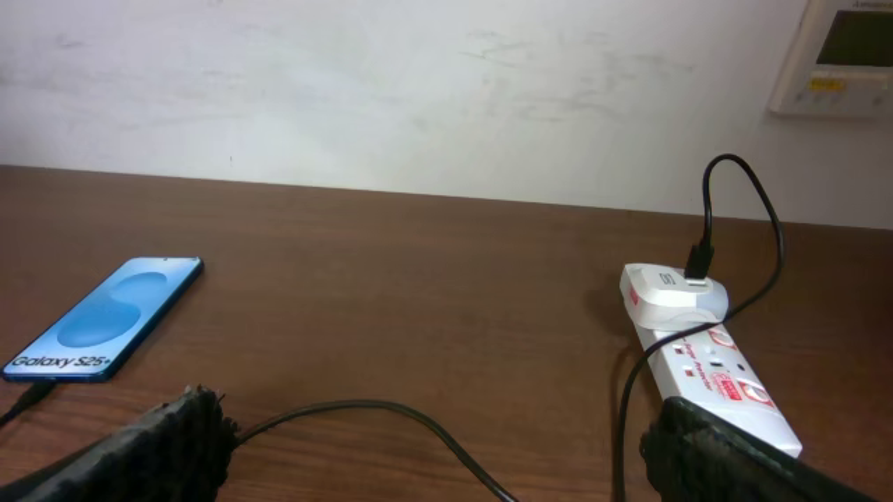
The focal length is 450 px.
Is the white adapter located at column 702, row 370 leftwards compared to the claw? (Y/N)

N

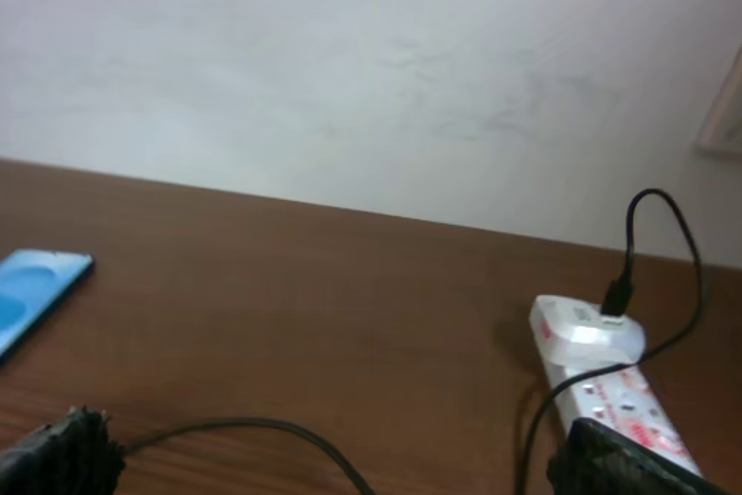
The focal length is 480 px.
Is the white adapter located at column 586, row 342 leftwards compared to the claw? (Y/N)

N

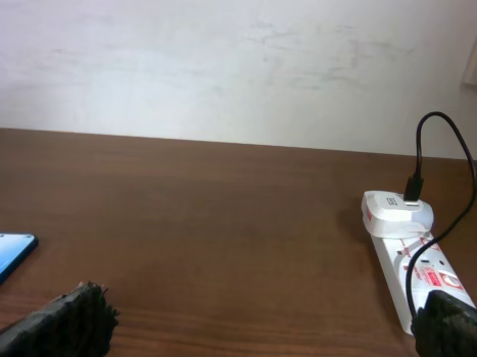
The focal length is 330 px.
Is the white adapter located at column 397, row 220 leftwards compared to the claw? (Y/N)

N

